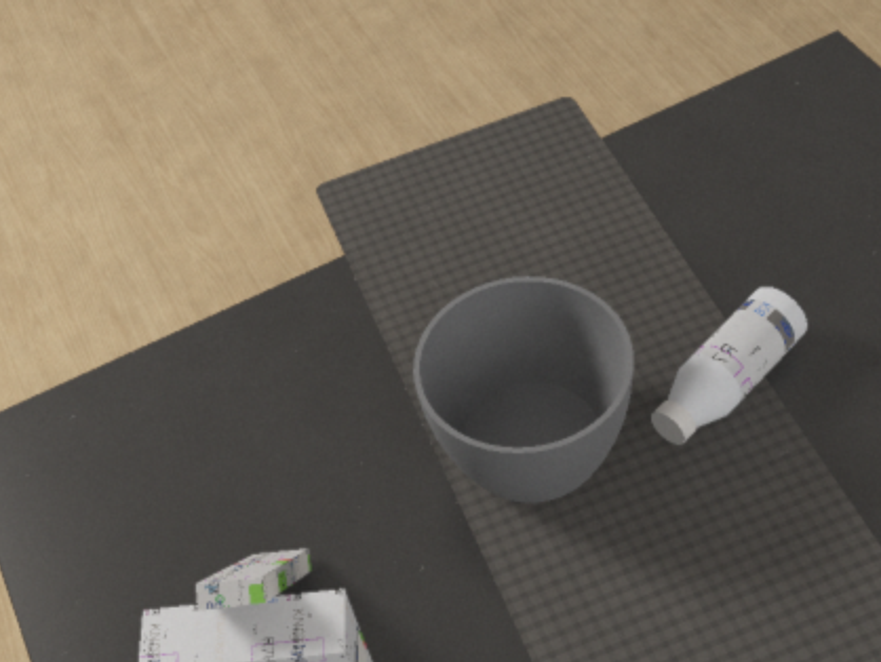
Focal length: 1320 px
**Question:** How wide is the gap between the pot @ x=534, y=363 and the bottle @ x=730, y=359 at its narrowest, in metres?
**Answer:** 0.023m.

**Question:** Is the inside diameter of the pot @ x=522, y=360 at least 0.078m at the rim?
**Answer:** Yes.

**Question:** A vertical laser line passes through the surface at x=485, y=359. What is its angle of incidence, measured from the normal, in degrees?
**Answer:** 74 deg.

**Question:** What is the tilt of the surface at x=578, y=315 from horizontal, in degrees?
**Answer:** 84 deg.

